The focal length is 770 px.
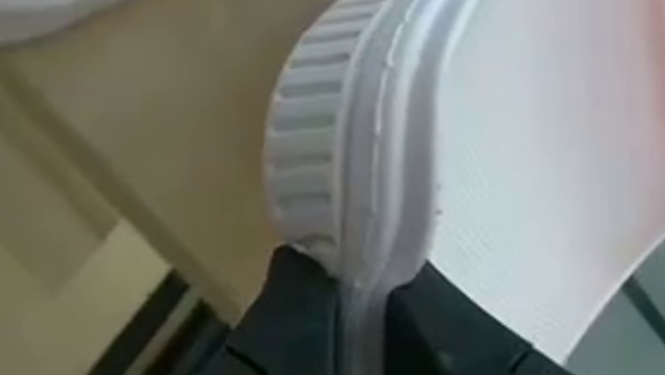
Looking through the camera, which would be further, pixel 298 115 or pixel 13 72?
pixel 13 72

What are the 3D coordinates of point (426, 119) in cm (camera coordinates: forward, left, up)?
(10.1, -1.2, 0.9)

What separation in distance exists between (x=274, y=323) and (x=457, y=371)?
0.020m

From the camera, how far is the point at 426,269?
10.0 centimetres

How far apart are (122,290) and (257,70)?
0.179 metres

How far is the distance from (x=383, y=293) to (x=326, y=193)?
15mm

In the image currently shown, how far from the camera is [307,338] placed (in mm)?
78

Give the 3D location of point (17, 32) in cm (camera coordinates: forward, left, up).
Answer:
(12.7, 5.3, 2.6)

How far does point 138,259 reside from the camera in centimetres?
31.7

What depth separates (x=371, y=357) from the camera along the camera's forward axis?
93mm

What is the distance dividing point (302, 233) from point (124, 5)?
0.066 meters

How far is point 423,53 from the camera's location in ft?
0.341

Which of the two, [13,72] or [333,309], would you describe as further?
[13,72]

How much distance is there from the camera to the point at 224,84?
0.502 feet

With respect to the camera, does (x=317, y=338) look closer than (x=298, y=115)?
Yes

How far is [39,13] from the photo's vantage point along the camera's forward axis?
0.125 meters

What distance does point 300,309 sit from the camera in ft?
0.281
